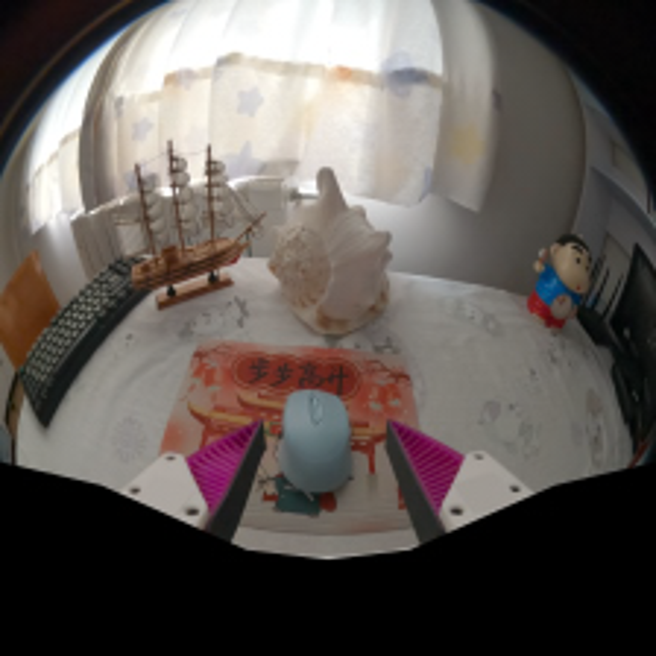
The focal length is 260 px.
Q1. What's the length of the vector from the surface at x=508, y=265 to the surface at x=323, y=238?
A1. about 700 mm

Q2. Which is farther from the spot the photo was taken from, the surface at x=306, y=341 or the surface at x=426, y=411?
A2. the surface at x=306, y=341

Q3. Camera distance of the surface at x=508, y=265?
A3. about 663 mm

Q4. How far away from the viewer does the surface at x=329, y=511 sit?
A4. about 178 mm

